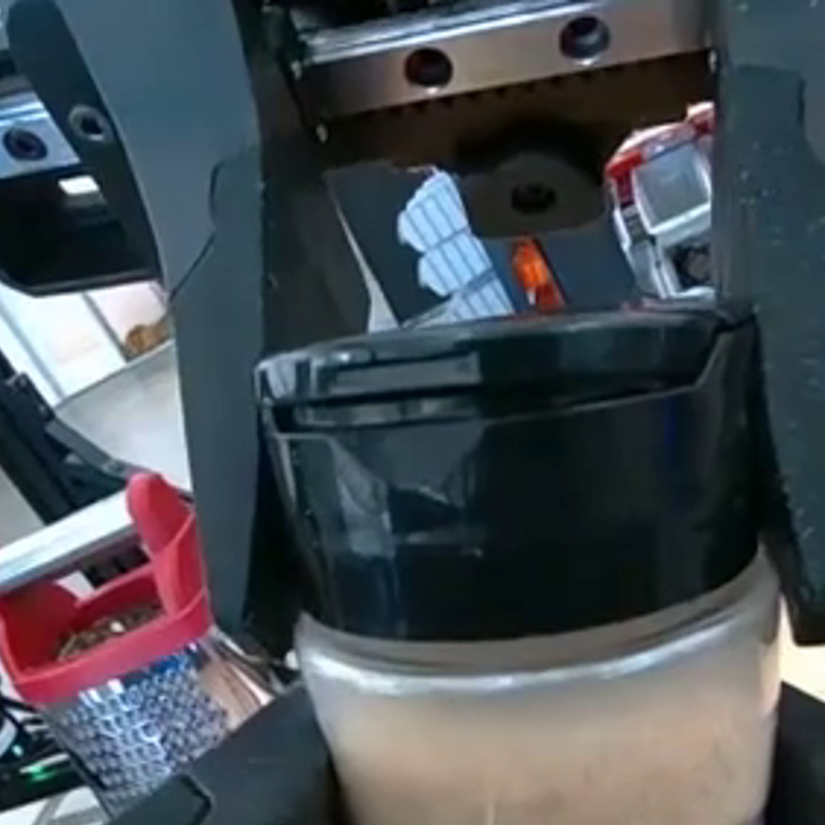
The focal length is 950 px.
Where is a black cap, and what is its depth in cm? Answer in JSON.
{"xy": [510, 451], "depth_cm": 6.9}
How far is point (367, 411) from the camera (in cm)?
7.1
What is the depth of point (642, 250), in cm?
206.1
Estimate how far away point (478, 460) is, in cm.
6.9
